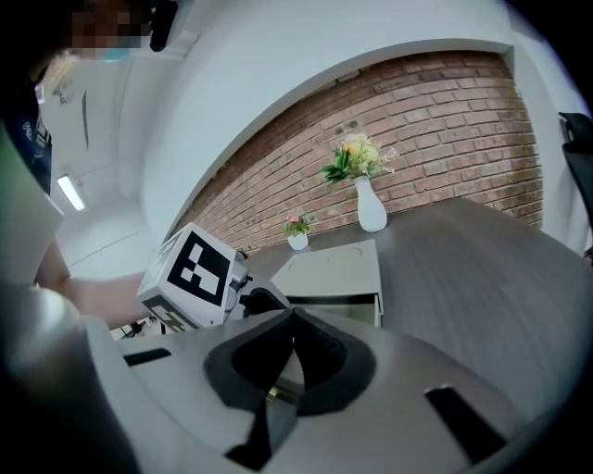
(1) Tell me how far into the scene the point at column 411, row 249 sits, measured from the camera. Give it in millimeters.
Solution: 276 mm from the camera.
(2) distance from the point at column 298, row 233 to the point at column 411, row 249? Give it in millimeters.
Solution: Straight line: 435 mm.
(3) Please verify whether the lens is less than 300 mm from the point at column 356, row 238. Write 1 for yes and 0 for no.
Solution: 0
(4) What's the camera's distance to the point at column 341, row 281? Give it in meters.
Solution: I'd estimate 0.216 m.
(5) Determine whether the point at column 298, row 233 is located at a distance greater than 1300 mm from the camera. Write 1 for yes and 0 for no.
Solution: 0
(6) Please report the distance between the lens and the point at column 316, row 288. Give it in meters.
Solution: Its depth is about 0.229 m.
